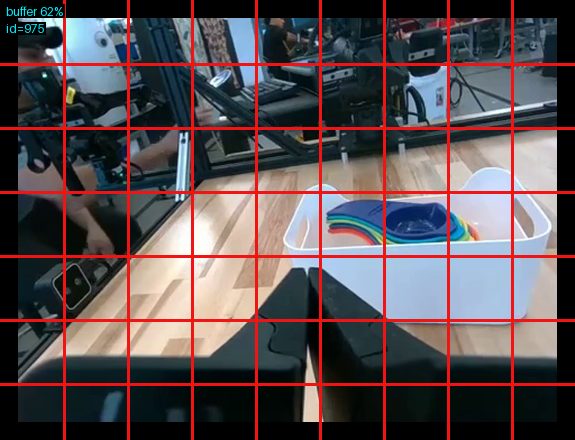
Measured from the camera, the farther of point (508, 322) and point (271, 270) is point (271, 270).
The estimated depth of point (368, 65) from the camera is 506 mm.
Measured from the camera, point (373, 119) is 704 mm away.
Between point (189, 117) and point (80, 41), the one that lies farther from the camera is point (80, 41).
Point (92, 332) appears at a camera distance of 376 mm.
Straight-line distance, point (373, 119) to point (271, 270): 423 mm.
